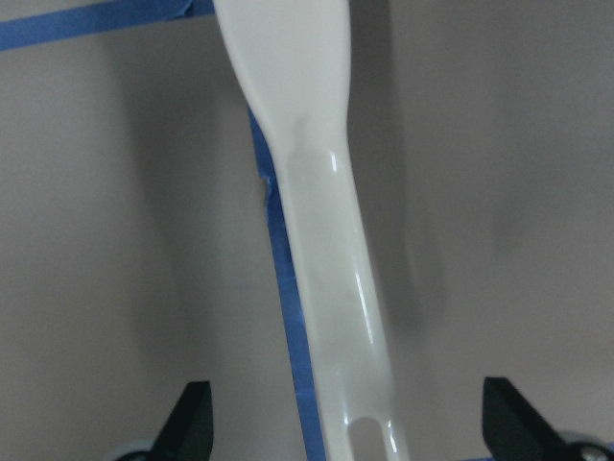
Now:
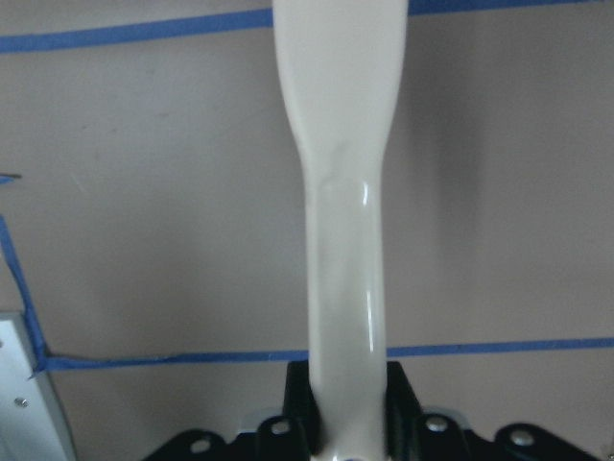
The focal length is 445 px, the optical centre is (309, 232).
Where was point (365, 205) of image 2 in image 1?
moved
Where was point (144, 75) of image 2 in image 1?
out of view
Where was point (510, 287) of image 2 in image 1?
[560, 375]
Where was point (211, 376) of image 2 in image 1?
out of view
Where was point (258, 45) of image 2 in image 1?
[151, 49]
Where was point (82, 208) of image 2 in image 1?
out of view
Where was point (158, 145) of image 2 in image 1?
[21, 210]
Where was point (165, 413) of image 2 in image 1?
out of view
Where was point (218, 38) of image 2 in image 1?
[88, 43]
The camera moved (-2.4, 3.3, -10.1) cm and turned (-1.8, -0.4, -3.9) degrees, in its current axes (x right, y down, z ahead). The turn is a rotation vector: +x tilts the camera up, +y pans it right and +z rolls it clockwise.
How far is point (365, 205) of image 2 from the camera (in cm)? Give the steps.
Match in image 1: it moved, so can't triangulate
Depth ~ 13.7 cm
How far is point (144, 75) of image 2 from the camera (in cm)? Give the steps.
Match in image 1: out of view, so can't triangulate
Depth ~ 28.2 cm
